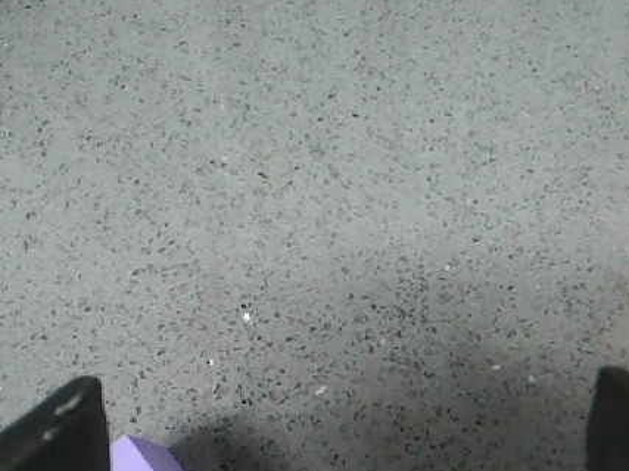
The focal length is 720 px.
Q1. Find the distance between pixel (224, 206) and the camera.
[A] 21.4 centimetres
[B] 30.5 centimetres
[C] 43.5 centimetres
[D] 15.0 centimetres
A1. [B]

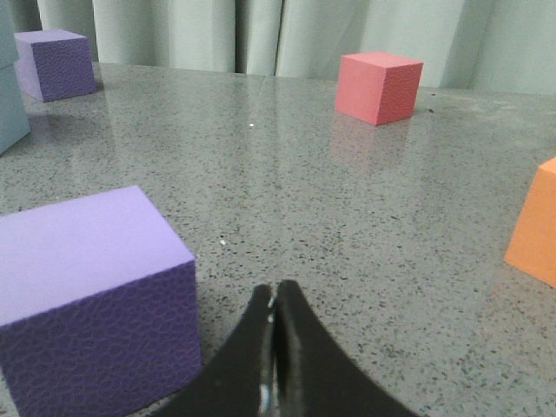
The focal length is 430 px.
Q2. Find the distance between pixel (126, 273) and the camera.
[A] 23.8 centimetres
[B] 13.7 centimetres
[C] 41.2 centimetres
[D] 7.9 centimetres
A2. [B]

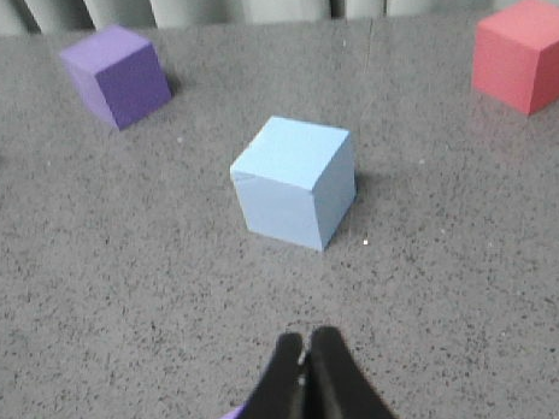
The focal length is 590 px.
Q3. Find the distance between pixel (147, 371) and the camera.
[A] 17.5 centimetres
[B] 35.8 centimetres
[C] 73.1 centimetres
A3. [B]

